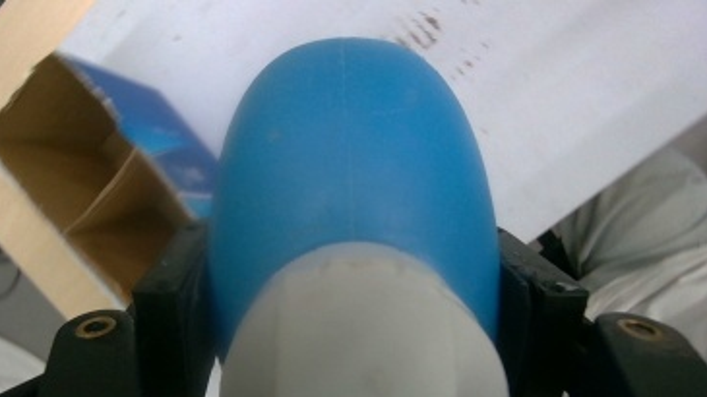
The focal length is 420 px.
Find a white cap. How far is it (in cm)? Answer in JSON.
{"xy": [365, 382], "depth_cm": 5.5}
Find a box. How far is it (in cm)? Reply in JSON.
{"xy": [109, 161], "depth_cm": 47.8}
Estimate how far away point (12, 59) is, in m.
0.501
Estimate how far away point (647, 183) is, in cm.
52.4
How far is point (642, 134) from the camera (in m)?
0.408
